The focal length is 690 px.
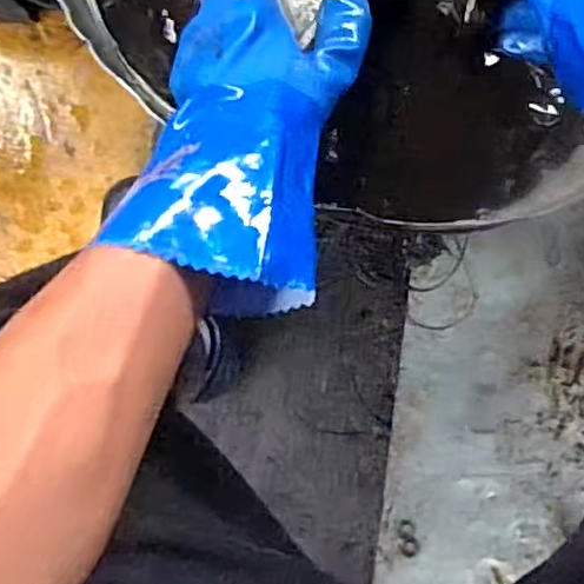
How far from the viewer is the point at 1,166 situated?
0.905 metres

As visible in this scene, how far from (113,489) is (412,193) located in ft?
0.979

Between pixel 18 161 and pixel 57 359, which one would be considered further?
pixel 18 161

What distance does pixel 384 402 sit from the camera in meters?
0.827

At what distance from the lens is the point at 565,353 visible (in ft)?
2.557

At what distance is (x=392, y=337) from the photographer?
0.817 metres

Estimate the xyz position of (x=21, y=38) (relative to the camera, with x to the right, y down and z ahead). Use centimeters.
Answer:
(-32.4, -31.5, 87.8)

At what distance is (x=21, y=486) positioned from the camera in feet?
0.973

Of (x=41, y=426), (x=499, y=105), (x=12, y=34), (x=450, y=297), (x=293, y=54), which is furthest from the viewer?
(x=12, y=34)

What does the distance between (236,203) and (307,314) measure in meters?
0.491

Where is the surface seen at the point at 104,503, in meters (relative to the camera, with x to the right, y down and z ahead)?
(-0.074, 0.084, 0.323)

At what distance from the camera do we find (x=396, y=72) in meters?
0.494

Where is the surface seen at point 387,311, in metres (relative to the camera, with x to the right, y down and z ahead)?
(0.117, 0.021, 0.814)

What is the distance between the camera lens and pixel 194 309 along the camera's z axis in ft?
1.203

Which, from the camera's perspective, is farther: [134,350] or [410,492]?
[410,492]

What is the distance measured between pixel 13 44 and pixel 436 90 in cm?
60.8

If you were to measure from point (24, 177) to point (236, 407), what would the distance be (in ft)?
1.268

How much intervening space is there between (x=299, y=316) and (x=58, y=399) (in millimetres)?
531

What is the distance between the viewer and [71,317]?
324 millimetres

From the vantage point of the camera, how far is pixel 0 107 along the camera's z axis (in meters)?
0.897

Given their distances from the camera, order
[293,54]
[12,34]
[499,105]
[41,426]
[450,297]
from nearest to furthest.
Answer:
1. [41,426]
2. [293,54]
3. [499,105]
4. [450,297]
5. [12,34]

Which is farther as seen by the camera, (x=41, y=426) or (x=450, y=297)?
(x=450, y=297)

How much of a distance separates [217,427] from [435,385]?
255 mm
